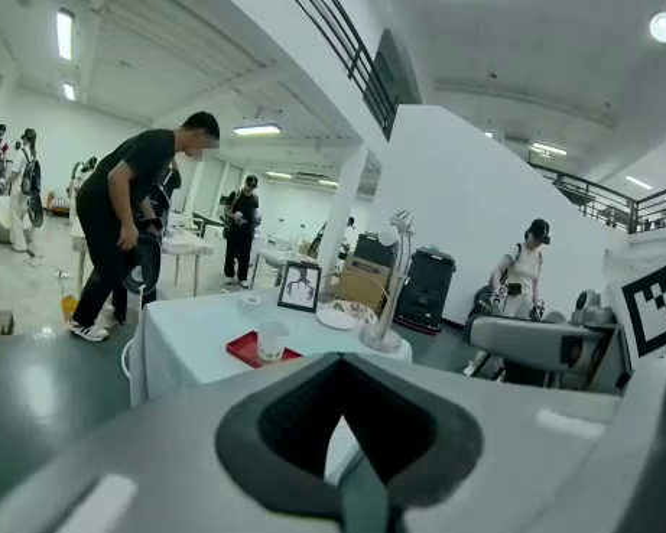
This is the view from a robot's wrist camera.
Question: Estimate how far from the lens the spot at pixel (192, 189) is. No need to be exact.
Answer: about 15 ft

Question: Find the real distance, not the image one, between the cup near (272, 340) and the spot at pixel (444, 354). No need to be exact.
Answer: about 8 ft

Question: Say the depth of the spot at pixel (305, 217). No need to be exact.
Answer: about 17 ft

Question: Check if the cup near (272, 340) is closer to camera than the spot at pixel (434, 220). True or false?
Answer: true

